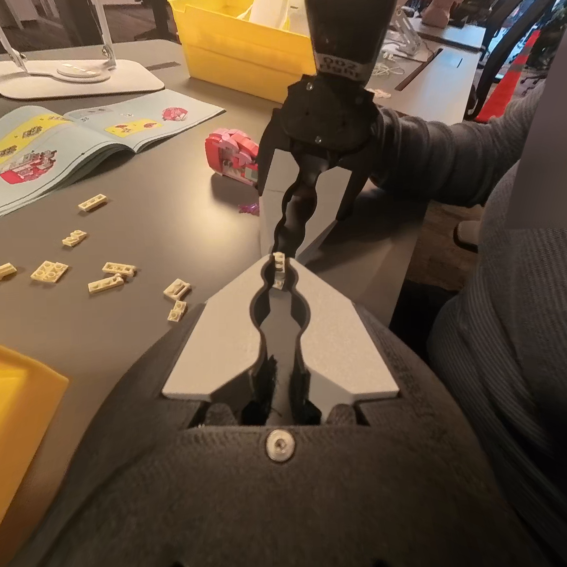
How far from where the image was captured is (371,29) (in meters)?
0.123

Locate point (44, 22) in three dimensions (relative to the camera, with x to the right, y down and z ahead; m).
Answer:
(-2.728, -2.978, 2.718)

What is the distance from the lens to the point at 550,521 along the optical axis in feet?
0.531

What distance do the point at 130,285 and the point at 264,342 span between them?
0.521 feet

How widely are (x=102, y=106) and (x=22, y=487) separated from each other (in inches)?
17.78

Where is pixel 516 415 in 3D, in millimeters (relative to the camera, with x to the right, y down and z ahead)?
(181, 103, 185)

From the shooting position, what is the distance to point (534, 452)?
17.5 cm

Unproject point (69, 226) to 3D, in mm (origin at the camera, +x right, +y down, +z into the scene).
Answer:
(-193, -52, 214)

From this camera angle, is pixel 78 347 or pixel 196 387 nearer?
pixel 196 387

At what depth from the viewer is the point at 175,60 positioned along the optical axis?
1.754ft

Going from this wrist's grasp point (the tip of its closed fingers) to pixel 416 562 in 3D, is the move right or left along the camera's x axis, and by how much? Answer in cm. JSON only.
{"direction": "right", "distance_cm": 2.0}

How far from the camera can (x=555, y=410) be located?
161 mm

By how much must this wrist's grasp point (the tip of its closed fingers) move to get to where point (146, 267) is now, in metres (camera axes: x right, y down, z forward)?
(-0.116, 0.002, 0.048)

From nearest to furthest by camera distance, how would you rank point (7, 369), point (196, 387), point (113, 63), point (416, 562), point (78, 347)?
point (416, 562), point (196, 387), point (7, 369), point (78, 347), point (113, 63)

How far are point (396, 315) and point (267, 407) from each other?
255mm

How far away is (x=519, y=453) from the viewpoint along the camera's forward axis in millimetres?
178

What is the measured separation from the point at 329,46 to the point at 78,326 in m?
0.245

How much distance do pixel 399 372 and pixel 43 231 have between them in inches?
11.32

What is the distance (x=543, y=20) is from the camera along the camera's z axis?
266.6 cm

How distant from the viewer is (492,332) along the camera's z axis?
220mm

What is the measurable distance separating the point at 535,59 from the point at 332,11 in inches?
221.21

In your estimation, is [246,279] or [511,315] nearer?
[246,279]

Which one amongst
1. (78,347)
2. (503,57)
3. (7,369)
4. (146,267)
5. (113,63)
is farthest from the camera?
(503,57)

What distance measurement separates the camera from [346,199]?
194 mm

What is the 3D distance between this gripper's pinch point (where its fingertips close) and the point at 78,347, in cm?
14.6

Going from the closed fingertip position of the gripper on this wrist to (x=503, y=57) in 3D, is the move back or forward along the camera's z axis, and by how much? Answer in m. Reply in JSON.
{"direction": "forward", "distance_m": 1.209}

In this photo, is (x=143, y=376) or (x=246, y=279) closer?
(x=143, y=376)
